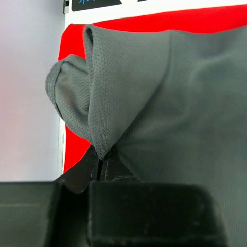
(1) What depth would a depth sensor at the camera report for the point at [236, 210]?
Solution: About 15.8 cm.
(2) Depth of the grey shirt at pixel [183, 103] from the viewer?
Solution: About 16.4 cm.
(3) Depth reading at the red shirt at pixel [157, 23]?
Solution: About 20.4 cm.
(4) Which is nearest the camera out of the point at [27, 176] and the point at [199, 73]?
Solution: The point at [199, 73].
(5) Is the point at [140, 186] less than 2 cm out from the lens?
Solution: No.
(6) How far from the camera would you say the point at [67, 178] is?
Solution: About 8.1 cm.
